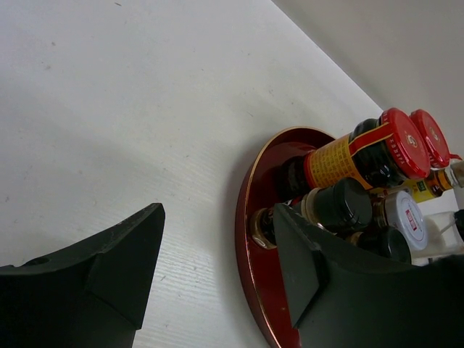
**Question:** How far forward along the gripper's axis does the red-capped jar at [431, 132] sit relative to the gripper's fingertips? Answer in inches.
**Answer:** 5.3 inches

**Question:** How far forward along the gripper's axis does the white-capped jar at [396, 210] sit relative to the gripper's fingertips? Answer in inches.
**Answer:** 2.6 inches

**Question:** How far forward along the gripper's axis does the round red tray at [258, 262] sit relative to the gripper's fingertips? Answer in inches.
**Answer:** 1.1 inches

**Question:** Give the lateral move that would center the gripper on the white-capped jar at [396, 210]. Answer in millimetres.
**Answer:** right: 168 millimetres

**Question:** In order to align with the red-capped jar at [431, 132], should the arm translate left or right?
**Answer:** right

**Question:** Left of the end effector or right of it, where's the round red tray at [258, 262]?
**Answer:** right

